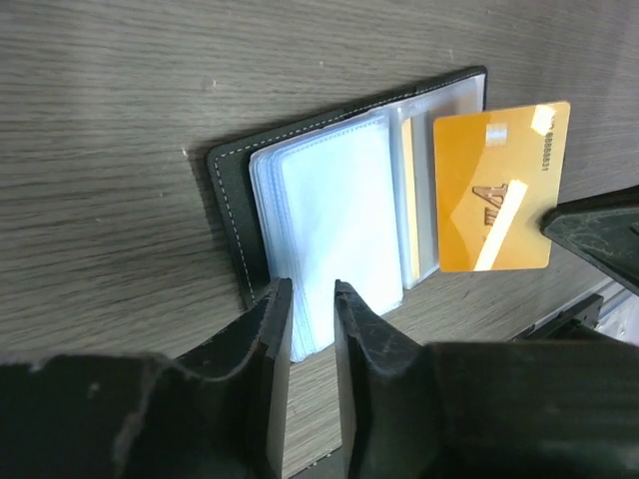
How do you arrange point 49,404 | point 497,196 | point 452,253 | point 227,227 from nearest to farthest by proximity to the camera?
point 49,404 → point 227,227 → point 497,196 → point 452,253

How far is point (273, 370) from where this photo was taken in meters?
0.092

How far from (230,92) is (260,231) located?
48 mm

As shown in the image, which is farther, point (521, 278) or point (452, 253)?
point (521, 278)

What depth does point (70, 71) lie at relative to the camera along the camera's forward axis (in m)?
0.100

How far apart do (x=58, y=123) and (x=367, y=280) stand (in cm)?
12.9

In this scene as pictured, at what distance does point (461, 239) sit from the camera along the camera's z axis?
0.199 m

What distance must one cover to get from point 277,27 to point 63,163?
79 millimetres

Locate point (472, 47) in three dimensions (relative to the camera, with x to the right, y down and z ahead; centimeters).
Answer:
(7.6, -9.7, 19.3)

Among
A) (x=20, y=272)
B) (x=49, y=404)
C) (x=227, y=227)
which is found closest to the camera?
(x=49, y=404)

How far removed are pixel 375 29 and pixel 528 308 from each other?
0.949ft

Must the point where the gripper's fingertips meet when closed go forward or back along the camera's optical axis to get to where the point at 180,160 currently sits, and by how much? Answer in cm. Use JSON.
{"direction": "back", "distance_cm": 2.6}

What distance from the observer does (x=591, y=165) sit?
332mm

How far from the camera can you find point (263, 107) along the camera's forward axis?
135 mm

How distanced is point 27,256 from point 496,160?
0.177 m

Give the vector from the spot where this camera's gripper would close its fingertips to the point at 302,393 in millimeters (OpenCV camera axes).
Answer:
(-6, 57, 44)

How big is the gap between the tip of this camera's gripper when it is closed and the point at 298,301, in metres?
0.012

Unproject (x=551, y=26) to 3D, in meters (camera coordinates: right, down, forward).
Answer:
(0.138, -0.128, 0.231)

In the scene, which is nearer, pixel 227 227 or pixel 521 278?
pixel 227 227

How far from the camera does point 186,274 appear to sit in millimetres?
137

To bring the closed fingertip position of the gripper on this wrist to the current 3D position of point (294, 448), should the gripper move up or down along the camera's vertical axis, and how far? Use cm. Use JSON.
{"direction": "down", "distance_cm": 8.9}

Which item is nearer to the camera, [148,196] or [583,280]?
[148,196]

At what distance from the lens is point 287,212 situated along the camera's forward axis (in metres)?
0.140

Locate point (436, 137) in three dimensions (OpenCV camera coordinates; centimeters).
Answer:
(5.2, -4.7, 17.6)

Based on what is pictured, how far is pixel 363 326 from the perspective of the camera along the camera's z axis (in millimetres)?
97

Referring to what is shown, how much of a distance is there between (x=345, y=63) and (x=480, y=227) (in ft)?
0.333

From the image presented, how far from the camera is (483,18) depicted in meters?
0.191
